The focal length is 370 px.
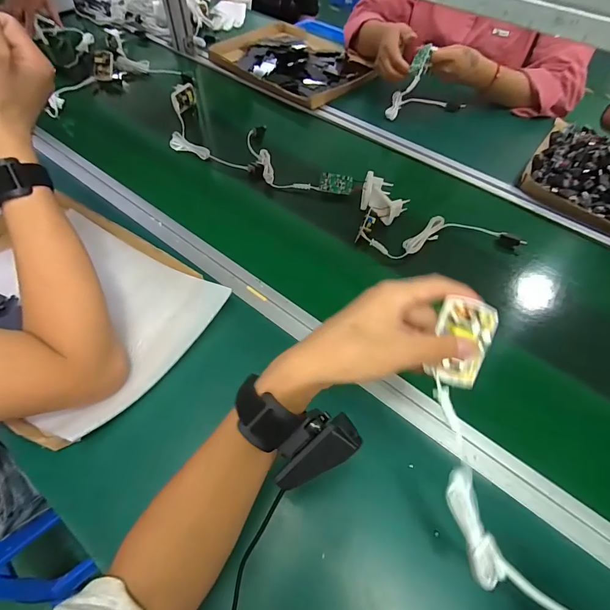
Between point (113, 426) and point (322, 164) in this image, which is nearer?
point (113, 426)

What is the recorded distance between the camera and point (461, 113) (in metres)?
0.84

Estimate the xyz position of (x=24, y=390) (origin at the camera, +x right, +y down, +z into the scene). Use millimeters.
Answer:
(-249, 76, 325)

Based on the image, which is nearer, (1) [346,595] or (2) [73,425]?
(1) [346,595]

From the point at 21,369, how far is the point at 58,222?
146mm

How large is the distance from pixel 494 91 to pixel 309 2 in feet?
5.49

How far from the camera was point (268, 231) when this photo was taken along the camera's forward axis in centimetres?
68.8

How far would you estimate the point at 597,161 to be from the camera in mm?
644

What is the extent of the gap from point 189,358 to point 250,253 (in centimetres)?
29.7

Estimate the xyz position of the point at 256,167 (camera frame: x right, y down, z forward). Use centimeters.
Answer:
(-8.8, -24.8, 66.2)

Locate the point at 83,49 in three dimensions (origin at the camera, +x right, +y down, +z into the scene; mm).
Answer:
(-570, -658, 941)

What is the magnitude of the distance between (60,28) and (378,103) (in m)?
0.90

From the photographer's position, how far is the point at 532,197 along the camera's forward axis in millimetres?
640

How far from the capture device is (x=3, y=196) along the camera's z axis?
346 mm

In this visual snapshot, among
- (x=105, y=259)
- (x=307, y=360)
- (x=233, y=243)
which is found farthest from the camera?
(x=233, y=243)

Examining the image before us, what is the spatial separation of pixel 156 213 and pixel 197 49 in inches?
23.74

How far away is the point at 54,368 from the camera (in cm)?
34.2

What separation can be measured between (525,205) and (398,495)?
53.7 centimetres

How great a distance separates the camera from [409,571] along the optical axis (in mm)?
345

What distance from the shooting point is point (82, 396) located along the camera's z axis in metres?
0.37

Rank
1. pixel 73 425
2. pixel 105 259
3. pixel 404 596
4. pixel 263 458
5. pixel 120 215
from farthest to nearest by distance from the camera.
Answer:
pixel 120 215 → pixel 105 259 → pixel 73 425 → pixel 404 596 → pixel 263 458

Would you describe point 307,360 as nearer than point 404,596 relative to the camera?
Yes

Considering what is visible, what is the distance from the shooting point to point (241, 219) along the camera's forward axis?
0.68 meters
